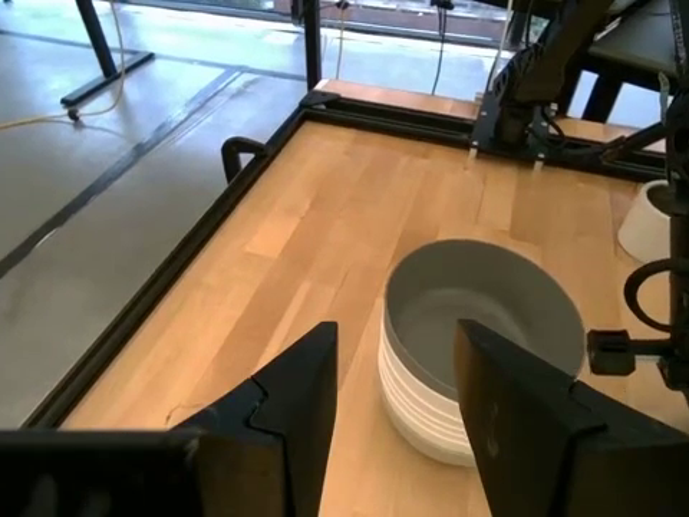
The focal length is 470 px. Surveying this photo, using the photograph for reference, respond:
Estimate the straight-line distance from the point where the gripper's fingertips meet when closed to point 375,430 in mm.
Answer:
352

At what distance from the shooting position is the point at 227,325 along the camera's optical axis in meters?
0.520

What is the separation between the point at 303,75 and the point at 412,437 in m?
2.968

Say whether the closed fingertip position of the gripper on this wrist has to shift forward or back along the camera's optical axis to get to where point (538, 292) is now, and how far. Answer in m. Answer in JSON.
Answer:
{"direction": "forward", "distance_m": 0.248}

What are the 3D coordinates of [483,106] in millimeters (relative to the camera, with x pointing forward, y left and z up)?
(844, -254, 277)

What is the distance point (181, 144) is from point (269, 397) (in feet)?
8.532

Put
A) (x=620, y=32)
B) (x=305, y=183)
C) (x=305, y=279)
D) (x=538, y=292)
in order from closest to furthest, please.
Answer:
1. (x=538, y=292)
2. (x=305, y=279)
3. (x=305, y=183)
4. (x=620, y=32)

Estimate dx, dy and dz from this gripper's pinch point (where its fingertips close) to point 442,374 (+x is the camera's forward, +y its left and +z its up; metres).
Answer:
(0.243, -0.063, -0.068)

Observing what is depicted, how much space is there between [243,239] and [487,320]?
1.186 ft

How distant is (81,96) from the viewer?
9.063ft

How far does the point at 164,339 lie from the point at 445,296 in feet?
1.012

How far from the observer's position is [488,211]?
2.192 feet

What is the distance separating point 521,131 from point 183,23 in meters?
3.671

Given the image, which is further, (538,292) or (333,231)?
(333,231)

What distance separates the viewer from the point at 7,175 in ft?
7.386

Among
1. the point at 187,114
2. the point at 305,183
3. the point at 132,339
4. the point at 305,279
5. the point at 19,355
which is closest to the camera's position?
the point at 132,339

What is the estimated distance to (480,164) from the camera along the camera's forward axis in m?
0.754

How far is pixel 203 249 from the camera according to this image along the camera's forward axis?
611mm

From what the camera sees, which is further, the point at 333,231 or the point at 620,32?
the point at 620,32

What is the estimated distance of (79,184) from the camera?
220.4 centimetres

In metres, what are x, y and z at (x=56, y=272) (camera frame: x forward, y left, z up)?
(1.800, 1.109, -0.052)

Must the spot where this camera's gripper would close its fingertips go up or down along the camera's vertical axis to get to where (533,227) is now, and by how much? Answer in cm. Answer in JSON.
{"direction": "up", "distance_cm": 6.4}

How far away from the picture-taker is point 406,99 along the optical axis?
89.6cm

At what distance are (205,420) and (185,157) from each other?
248.6 cm

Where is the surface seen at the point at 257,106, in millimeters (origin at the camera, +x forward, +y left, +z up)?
(2728, 506, 885)

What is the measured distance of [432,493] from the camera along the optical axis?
39.1 cm
